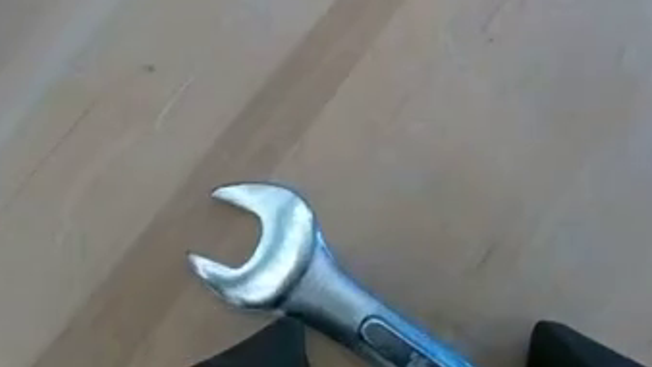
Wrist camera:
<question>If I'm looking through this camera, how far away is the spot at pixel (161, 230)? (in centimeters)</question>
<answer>10.5 cm</answer>
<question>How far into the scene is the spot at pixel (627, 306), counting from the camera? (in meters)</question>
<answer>0.097 m</answer>
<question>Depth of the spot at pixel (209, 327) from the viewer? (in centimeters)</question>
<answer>10.1 cm</answer>
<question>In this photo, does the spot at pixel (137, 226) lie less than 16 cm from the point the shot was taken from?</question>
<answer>yes</answer>
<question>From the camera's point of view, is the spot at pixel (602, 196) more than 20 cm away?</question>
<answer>no</answer>
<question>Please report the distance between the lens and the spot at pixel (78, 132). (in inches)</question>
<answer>4.3 in</answer>
